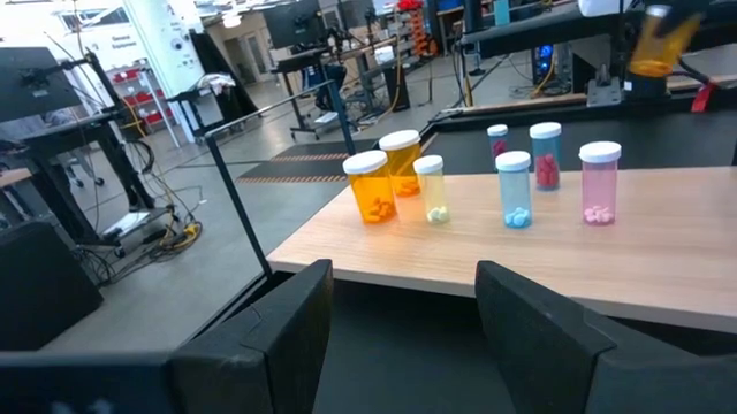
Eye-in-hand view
the pink bottle z-depth	0.27 m.
the pink bottle span	0.06 m.
